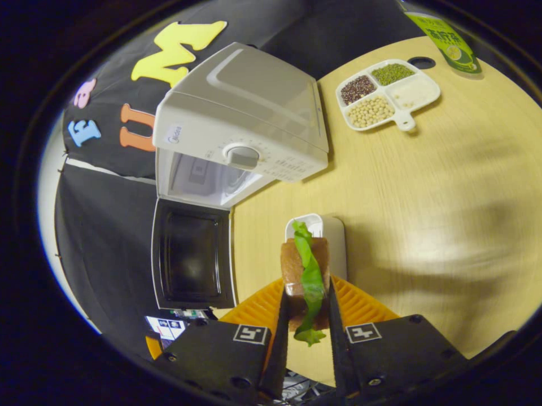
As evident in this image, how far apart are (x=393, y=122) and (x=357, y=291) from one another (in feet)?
0.75

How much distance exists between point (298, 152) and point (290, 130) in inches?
1.36

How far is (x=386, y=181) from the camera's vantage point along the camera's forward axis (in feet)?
0.58

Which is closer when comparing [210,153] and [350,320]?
[350,320]

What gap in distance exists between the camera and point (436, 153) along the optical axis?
0.405ft

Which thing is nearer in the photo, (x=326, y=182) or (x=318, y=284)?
(x=318, y=284)

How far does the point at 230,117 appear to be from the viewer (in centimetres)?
16.3

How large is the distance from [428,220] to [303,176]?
0.605 ft

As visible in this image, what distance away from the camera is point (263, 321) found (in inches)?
3.07

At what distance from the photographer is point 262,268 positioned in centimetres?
36.2

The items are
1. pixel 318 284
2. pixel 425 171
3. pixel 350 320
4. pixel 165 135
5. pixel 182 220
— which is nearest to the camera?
pixel 350 320

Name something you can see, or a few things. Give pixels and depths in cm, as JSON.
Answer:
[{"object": "white holder", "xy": [327, 231], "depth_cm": 18.8}, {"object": "microwave oven", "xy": [237, 135], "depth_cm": 17.8}]

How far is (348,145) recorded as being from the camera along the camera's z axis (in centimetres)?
23.7

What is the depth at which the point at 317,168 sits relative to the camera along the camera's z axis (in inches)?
9.57

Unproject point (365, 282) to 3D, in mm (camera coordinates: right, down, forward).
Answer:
(105, 105, 170)

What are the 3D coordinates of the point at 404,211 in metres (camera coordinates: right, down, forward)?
(0.138, 0.010, 0.151)

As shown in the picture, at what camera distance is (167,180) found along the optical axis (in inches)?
14.27

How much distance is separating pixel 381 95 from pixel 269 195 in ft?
1.01
